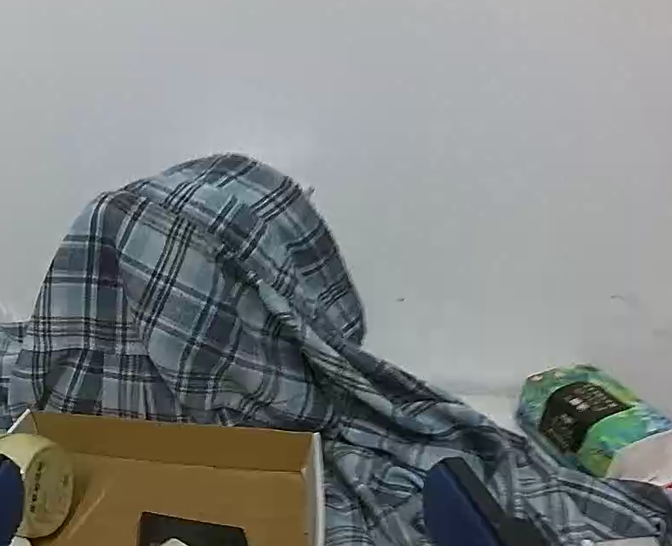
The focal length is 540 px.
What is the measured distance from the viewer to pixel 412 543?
32.0 centimetres

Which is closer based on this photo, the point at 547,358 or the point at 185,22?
the point at 185,22

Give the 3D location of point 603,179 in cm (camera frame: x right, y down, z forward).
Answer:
(27.7, -9.6, 49.4)

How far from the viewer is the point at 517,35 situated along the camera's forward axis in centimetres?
45.3

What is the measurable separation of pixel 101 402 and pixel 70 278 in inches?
4.13

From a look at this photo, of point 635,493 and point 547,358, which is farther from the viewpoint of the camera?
point 547,358

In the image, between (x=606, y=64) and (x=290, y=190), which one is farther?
(x=606, y=64)

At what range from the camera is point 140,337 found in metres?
0.36

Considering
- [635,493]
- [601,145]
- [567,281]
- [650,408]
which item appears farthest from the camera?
[567,281]

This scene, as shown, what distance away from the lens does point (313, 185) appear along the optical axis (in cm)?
49.8

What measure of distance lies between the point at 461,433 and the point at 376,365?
82mm

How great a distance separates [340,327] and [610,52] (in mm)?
385

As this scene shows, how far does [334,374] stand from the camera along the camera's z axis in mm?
366

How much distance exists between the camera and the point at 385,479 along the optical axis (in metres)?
0.37

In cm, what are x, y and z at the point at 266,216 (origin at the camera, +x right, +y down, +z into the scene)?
(-4.8, -4.0, 37.5)

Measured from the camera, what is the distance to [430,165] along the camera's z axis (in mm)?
492

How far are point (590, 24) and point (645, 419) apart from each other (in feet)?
1.19

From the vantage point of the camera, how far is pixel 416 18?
1.478ft

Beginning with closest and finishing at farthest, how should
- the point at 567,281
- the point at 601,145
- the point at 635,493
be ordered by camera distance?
1. the point at 635,493
2. the point at 601,145
3. the point at 567,281

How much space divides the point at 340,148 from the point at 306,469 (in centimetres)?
28.2

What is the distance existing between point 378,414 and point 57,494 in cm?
23.7

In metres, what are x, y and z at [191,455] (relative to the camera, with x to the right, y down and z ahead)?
(-0.110, 0.144, 0.392)

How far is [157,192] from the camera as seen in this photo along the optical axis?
37.0 cm
